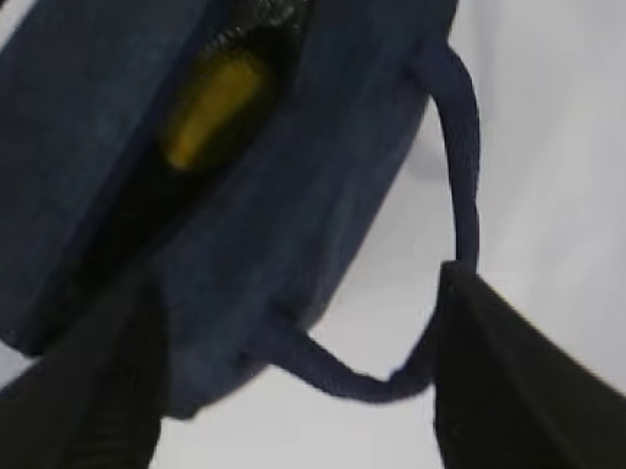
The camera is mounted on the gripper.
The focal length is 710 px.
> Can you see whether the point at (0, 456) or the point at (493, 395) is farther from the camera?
The point at (493, 395)
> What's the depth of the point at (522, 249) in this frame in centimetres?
41.8 cm
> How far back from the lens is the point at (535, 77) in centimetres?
42.3 cm
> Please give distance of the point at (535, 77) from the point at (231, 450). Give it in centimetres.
27.8 cm
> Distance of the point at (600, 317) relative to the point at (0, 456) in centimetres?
39.6 cm
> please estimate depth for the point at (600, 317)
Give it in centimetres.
41.7 cm
